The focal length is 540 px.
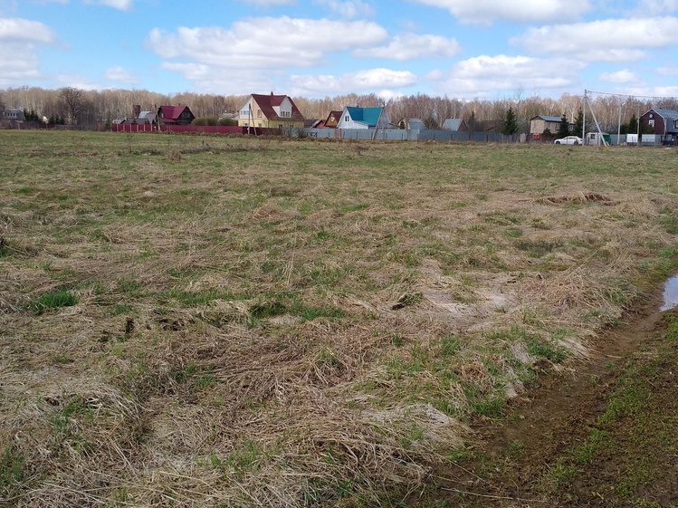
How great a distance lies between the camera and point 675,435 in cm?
419

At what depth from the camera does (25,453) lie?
3902 mm

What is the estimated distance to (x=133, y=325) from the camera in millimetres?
6281

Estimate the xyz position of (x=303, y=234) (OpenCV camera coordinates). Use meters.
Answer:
(-0.71, -0.41, 11.27)

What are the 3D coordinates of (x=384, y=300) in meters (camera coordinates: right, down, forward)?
(0.61, 0.62, 7.26)

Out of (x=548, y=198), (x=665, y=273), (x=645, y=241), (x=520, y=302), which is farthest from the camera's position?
(x=548, y=198)

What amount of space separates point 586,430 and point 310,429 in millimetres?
2268

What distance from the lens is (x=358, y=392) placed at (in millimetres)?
4844

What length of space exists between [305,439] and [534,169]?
26593mm

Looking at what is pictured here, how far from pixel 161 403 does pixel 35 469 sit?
41.4 inches

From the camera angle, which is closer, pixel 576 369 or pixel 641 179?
pixel 576 369

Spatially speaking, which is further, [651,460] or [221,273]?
[221,273]

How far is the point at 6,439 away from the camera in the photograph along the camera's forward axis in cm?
403

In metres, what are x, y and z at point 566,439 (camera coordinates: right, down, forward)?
(1.83, 1.49, 4.27)

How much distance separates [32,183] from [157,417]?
17.1m

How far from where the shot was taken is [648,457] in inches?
155

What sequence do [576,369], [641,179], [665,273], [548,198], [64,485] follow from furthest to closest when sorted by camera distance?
[641,179], [548,198], [665,273], [576,369], [64,485]

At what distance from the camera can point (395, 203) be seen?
611 inches

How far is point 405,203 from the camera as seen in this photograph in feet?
50.9

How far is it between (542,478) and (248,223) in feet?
31.5

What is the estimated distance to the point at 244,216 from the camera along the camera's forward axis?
13.1 metres

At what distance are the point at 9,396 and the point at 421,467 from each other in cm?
330
